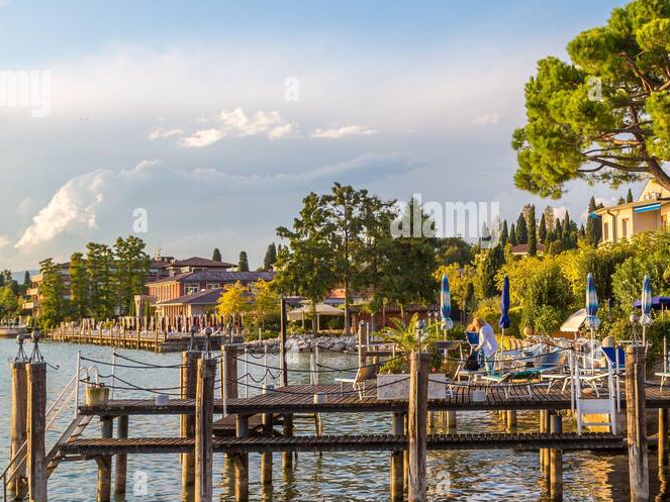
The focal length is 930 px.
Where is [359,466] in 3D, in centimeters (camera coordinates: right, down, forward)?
(68, 591, 2557)

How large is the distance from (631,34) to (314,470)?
2085 cm

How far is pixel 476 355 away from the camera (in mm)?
23443

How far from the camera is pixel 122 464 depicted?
2106 centimetres

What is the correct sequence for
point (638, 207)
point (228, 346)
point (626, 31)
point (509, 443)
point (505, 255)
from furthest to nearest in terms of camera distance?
point (505, 255) → point (638, 207) → point (626, 31) → point (228, 346) → point (509, 443)

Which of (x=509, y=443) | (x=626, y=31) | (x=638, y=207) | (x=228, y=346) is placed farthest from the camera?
(x=638, y=207)

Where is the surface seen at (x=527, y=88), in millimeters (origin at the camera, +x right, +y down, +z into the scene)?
(8016, -6798, 38396)

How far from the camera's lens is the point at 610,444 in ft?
55.3

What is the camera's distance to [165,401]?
67.4ft

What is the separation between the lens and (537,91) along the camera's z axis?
37.9 meters

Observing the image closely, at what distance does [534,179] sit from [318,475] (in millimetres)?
18984

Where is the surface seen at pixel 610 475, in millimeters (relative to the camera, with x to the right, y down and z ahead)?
(6733, 5492, 22104)

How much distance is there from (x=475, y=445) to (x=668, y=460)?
306 inches

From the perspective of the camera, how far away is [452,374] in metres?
25.3

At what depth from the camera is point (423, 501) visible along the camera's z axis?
17.4 metres

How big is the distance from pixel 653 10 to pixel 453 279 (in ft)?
140

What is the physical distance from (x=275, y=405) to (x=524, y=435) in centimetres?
549

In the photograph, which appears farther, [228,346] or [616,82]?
[616,82]

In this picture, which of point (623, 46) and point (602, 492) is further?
point (623, 46)

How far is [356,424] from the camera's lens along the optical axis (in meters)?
34.8

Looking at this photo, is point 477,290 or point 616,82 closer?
point 616,82

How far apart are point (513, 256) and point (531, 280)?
24.2 meters

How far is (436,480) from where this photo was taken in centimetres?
2262
